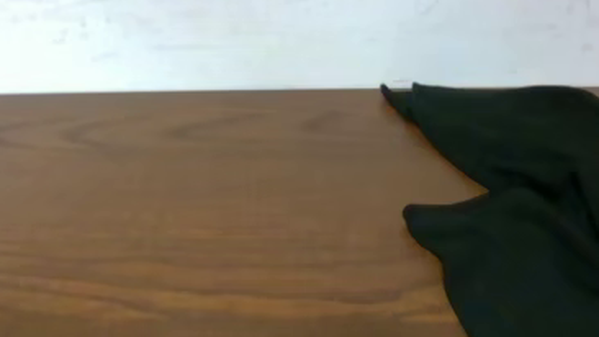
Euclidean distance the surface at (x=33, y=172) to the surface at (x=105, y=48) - 18.9 cm.
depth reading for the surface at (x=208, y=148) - 49.3 cm.
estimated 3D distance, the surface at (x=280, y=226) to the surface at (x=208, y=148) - 14.0 cm.
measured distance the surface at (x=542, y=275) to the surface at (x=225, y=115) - 33.9 cm.
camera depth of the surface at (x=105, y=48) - 58.8 cm.
